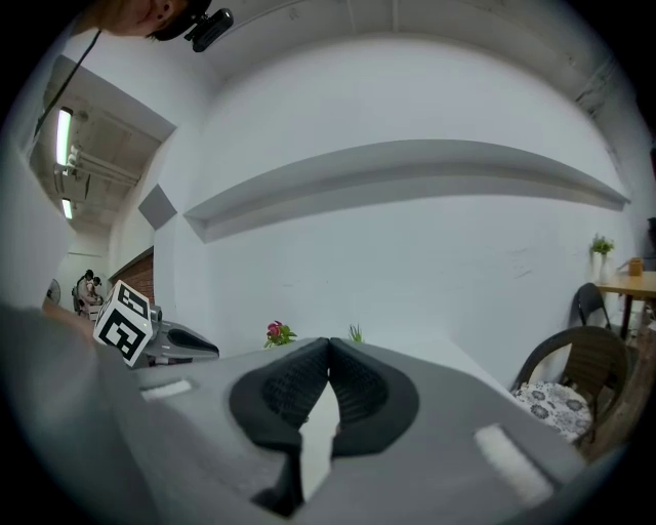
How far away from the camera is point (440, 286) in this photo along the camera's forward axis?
51.4cm

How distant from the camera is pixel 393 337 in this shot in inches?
21.32

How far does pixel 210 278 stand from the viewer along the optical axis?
77.4 cm

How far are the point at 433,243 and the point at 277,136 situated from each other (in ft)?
2.54

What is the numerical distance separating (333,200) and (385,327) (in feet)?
1.83

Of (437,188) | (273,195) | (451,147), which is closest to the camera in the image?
(451,147)

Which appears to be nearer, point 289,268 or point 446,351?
point 446,351

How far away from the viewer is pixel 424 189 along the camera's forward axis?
1.797 feet

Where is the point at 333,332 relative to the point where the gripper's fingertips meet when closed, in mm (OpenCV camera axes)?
(23, 237, 489)

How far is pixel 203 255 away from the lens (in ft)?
2.61

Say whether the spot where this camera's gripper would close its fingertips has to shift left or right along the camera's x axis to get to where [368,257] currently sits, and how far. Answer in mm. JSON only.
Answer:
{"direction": "right", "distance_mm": 156}

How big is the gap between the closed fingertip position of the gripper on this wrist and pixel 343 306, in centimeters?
50.6

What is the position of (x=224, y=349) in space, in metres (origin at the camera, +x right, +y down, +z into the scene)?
(-0.606, 0.509, 0.726)

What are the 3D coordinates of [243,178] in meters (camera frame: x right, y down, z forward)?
(-0.362, -0.346, 0.556)

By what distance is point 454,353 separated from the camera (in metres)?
0.39

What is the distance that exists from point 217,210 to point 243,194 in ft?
0.79

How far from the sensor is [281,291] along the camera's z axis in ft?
2.16

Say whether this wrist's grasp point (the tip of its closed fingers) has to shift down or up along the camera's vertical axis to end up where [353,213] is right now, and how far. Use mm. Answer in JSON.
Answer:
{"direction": "up", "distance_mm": 246}

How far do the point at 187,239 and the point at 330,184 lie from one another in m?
0.85

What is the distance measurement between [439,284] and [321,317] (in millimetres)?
482

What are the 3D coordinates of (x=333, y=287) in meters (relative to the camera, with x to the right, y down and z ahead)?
(0.016, 0.104, 0.607)

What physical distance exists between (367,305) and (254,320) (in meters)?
0.54

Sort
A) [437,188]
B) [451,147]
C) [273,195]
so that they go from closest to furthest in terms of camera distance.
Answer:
[451,147] → [437,188] → [273,195]

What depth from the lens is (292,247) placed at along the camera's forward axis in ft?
2.16

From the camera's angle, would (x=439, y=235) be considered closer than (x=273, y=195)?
Yes

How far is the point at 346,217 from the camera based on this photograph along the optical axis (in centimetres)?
61.4

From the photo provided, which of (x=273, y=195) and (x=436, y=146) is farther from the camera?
(x=273, y=195)
